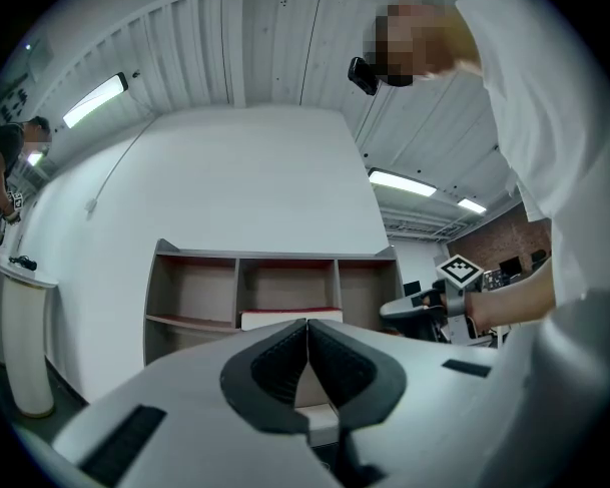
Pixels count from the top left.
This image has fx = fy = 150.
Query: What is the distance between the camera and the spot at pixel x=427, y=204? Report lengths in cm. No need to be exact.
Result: I'd estimate 257 centimetres.
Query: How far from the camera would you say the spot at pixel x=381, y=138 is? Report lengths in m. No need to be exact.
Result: The camera is 1.55 metres from the spot at pixel x=381, y=138.
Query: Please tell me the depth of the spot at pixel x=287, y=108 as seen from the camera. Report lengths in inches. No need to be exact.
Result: About 45 inches from the camera.
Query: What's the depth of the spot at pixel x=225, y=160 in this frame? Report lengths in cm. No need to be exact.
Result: Somewhere near 77 centimetres.
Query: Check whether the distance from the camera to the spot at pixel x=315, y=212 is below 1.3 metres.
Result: yep
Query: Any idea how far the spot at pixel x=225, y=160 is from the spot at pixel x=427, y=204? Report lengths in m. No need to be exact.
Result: Around 3.52 metres.
